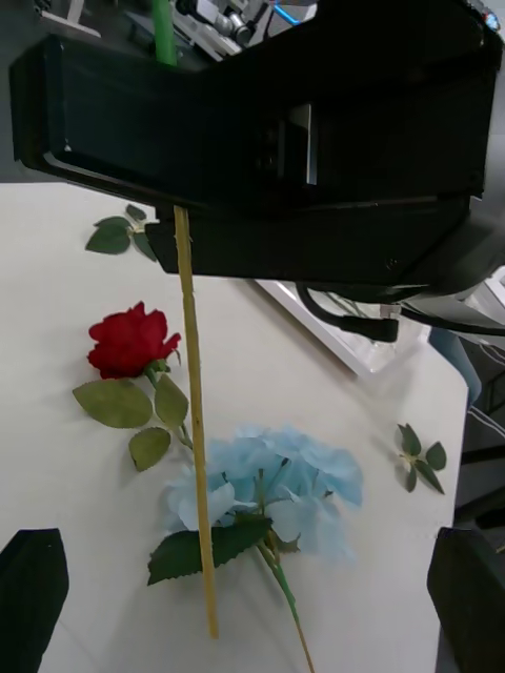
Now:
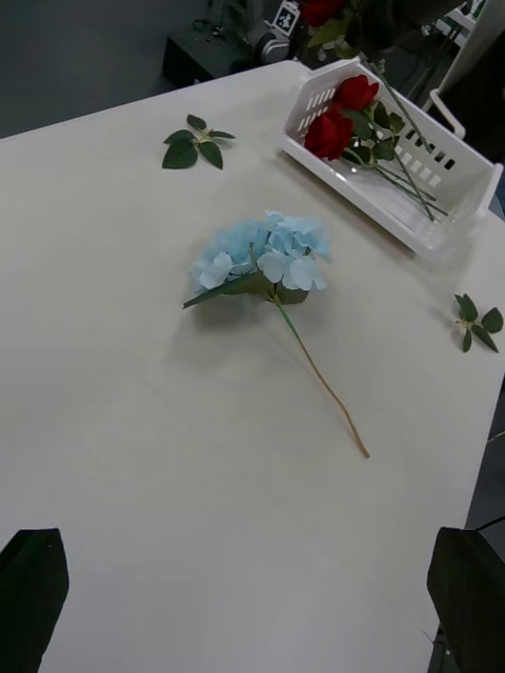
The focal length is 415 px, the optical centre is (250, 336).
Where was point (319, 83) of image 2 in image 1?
hidden
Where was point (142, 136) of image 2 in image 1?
[71, 216]
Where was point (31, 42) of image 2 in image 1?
out of view
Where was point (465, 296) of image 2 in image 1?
[407, 425]
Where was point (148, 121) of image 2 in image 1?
[83, 204]
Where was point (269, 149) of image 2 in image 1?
hidden
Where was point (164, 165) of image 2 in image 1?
[89, 249]
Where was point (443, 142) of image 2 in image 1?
hidden
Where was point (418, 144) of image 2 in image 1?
hidden
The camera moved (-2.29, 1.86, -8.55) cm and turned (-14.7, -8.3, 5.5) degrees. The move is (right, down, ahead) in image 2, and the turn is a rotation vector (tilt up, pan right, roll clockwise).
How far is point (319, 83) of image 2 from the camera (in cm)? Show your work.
Match in image 1: hidden, so can't triangulate
Estimated depth ≈ 70.5 cm
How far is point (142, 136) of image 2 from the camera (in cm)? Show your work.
Match in image 1: (71, 216)
Lens distortion: small
Without the rotation = (71, 216) rotated by (14.7, 8.3, -5.5) degrees = (107, 116)
Disparity in x = 107 − 142 = -35 px
Pixels from centre = 107 − 250 = -143 px
Depth = (focal length × move right − pixels from centre × move ahead) / disparity = (415 × (-2.29) − (-143) × (-8.55)) / (-35) = (-950.35 − 1222.65) / (-35) = -2173 / (-35) = 62.1 cm
